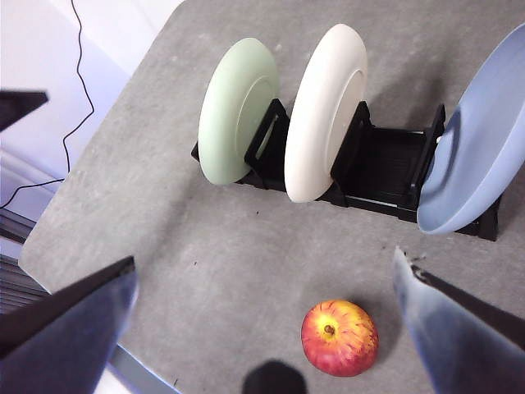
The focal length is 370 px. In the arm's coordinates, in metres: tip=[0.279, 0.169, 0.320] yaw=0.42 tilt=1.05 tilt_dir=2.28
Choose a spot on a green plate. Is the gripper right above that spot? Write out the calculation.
Green plate: pixel (239, 111)
Spot straight below the gripper: (405, 388)
Gap right in the picture ≈ -0.113 m
Gap up in the picture ≈ 0.285 m
Picture right, in the arm's axes = (cos(yaw), sin(yaw)) = (cos(0.42), sin(0.42)) = (0.913, 0.408)
Picture up, in the arm's axes = (-sin(yaw), cos(yaw)) = (-0.408, 0.913)
Move = gap right * picture right + gap up * picture up = -0.113 * (0.913, 0.408) + 0.285 * (-0.408, 0.913) = (-0.219, 0.214) m
Target = tip + move = (0.279, 0.169) + (-0.219, 0.214) = (0.060, 0.383) m
Distance to move = sqrt((-0.219)^2 + 0.214^2) = 0.306 m
Lined up (within 0.02 m)? 0.306 >= 0.02, so no
